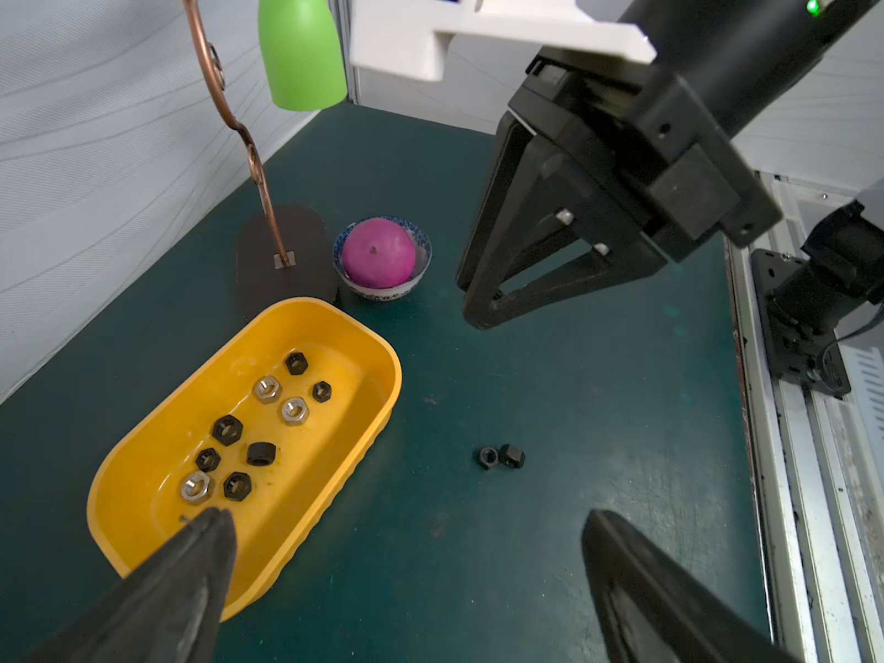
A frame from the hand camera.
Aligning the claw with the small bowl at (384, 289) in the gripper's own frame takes 2.7 centimeters left and 6.6 centimeters down.
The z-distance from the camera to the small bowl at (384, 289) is 40.5 centimeters.
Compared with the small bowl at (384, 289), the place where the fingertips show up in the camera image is lower.
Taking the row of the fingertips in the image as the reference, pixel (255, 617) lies below it.
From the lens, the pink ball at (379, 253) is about 39.8 centimeters away.
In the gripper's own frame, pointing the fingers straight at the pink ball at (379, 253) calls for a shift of 3.2 centimeters left and 3.0 centimeters down.
